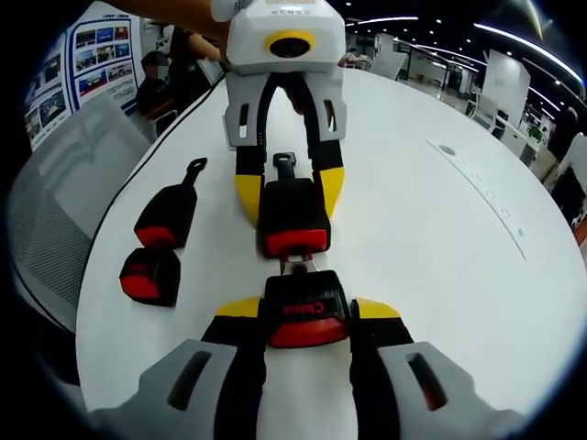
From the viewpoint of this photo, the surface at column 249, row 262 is 146 millimetres away.
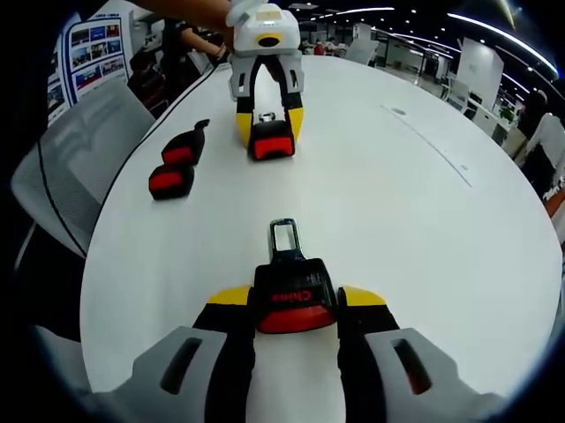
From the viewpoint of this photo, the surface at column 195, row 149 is 221 millimetres away.
